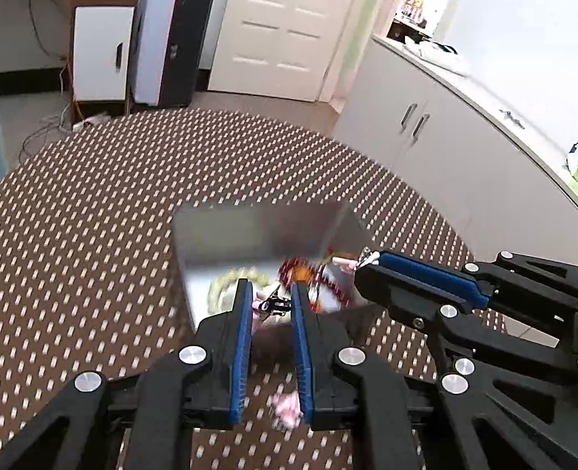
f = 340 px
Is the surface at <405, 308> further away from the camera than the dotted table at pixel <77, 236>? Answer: no
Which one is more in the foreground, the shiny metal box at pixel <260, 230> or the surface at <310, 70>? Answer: the shiny metal box at pixel <260, 230>
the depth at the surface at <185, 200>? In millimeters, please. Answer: 317 millimeters
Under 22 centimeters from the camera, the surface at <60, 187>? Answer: no
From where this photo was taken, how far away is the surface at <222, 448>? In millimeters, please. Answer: 178 millimeters
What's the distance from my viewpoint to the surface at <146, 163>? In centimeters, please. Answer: 33.7 centimeters
